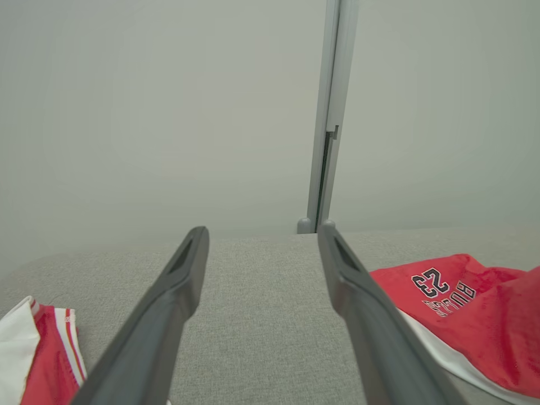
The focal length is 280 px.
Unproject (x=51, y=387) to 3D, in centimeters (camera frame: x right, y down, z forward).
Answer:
(-15.6, 13.2, 18.3)

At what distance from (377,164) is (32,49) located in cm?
84.1

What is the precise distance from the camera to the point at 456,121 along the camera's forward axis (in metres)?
0.728

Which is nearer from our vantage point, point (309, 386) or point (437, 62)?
point (309, 386)

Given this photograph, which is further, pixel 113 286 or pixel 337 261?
pixel 113 286

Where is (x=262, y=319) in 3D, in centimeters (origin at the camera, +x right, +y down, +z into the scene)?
(-0.8, 12.4, 28.6)

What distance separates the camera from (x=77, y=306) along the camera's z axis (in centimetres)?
30.6

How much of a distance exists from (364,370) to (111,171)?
0.764 metres

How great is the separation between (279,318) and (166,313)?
0.791 feet

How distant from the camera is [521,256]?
41.7cm

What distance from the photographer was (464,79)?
685mm

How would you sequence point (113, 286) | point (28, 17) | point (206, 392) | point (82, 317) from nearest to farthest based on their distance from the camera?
point (206, 392) → point (82, 317) → point (113, 286) → point (28, 17)

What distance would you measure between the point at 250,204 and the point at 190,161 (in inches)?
7.69

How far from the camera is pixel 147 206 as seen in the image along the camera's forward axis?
73.9 centimetres

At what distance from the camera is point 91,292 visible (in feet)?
1.075

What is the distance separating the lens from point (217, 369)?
0.235 metres

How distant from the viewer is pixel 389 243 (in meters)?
0.450

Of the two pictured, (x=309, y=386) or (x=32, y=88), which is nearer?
(x=309, y=386)

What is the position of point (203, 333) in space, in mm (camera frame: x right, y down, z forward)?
(-66, 131, 270)

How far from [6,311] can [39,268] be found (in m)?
0.099

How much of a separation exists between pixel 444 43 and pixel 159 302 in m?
0.827

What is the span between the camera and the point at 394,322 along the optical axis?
0.063 metres

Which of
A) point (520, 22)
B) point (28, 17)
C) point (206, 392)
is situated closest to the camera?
point (206, 392)
